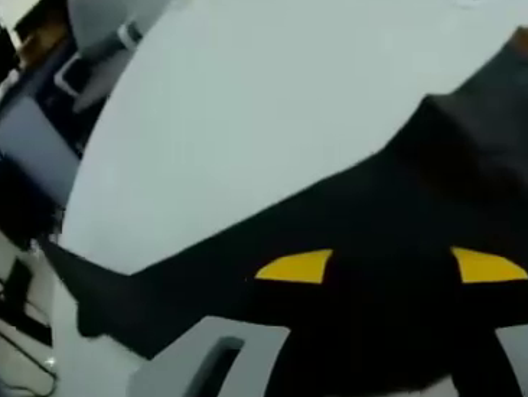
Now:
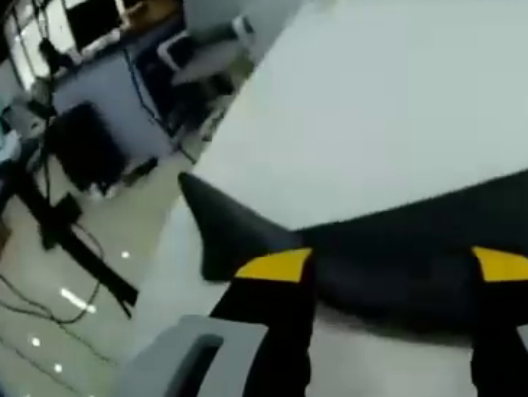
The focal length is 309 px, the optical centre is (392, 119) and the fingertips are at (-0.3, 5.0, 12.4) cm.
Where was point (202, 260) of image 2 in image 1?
[77, 319]
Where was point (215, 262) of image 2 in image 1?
[84, 319]
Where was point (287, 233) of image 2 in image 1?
[124, 278]
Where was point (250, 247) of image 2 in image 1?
[89, 301]
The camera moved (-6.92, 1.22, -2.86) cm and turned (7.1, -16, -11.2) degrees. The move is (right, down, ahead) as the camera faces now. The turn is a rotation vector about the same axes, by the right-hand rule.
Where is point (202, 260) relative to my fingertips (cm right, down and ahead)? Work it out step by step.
In image 1: (77, 319)
Lens distortion: too large to triangulate
Depth by eye ~ 16.0 cm
Right of the camera ~ -12.5 cm
Down from the camera ~ 9.3 cm
Offset = (right, down, depth) - fingertips = (-12.5, 9.3, 16.0) - (-0.3, 5.0, 12.4) = (-12.2, 4.3, 3.6) cm
Between the fingers? no
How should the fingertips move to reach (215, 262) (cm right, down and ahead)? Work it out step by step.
In image 1: (84, 319)
Lens distortion: too large to triangulate
Depth by eye ~ 15.8 cm
Right of the camera ~ -11.3 cm
Down from the camera ~ 9.2 cm
Offset = (right, down, depth) - fingertips = (-11.3, 9.2, 15.8) - (-0.3, 5.0, 12.4) = (-11.0, 4.2, 3.4) cm
Between the fingers? no
